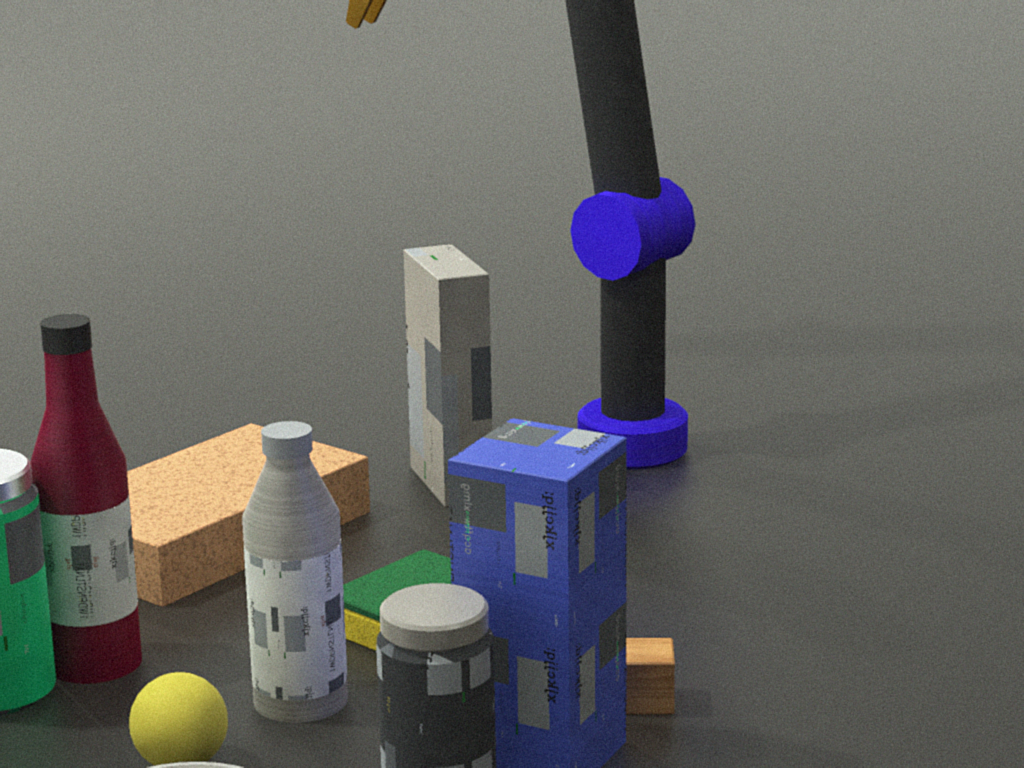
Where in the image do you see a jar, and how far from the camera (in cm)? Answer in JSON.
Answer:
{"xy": [436, 679], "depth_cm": 112.8}

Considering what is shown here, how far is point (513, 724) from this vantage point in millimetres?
1216

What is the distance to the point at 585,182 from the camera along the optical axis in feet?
8.532

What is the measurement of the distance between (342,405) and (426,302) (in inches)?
10.61

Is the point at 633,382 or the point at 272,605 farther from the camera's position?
the point at 633,382

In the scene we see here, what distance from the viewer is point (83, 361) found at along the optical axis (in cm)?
131.0

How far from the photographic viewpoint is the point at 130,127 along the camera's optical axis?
294.3 cm

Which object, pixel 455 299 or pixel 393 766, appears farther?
pixel 455 299

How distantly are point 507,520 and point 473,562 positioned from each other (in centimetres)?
3.7

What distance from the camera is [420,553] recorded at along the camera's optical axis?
1473 mm

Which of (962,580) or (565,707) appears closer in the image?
(565,707)

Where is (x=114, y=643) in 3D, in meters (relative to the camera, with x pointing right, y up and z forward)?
(-0.251, -0.164, 1.356)

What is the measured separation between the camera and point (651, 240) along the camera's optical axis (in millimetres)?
1636

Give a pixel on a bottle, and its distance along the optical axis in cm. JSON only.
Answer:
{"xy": [294, 583], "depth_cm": 127.5}

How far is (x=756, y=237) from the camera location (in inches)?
92.46

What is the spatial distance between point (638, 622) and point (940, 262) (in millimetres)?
934

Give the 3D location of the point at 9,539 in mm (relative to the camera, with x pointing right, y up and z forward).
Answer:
(-300, -93, 1284)

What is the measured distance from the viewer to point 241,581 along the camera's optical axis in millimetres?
1504

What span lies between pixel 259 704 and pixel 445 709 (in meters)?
0.217
